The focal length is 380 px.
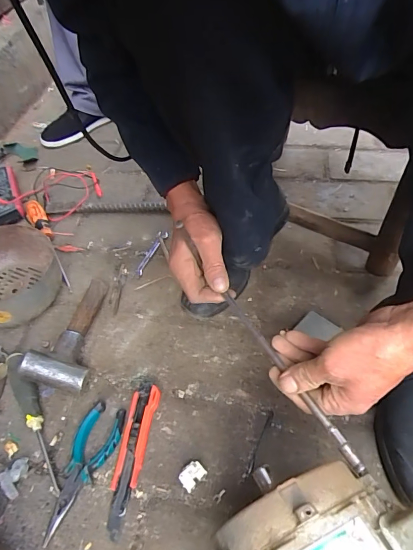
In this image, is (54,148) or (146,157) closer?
(146,157)

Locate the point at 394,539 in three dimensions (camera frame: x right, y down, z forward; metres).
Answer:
(0.131, 0.186, 0.274)

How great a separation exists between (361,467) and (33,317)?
51.9 centimetres

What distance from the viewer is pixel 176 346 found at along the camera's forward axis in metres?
0.582

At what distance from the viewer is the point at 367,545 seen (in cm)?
26.9

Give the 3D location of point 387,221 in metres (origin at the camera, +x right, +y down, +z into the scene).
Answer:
(0.272, -0.080, 0.598)

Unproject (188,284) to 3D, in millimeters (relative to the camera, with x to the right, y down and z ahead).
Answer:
(-22, 11, 458)

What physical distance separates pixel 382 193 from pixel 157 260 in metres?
0.473

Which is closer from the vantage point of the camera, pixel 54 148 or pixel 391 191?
pixel 391 191

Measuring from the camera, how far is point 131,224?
30.23 inches

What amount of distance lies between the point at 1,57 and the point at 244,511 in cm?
122.1

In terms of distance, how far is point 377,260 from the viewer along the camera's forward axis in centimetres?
64.1

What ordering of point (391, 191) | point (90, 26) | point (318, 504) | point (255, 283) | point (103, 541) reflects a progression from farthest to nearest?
point (391, 191) > point (255, 283) > point (103, 541) > point (90, 26) > point (318, 504)

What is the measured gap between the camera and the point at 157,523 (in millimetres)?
430

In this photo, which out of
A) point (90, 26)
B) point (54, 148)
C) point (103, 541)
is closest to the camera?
point (90, 26)

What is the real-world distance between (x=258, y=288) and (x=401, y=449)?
305 millimetres

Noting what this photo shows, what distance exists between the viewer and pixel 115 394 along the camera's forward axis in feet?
1.755

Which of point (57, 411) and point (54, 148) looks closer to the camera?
point (57, 411)

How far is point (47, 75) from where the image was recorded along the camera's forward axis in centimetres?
121.3

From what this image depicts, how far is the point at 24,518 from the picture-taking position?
439mm

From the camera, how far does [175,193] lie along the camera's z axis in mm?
479

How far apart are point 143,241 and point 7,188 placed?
1.149ft

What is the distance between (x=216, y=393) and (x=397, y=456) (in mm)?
223
